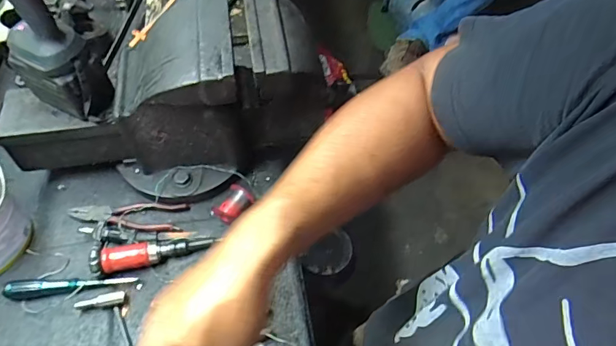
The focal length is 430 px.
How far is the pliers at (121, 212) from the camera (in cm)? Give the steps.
Opposite edges: (69, 209), (188, 209)
True span across the line of sight: about 20.8 cm
Apparent span = 188 - 69 = 119 px
Depth = focal length * true span / apparent span = 430 * 20.8 / 119 = 75.2 cm
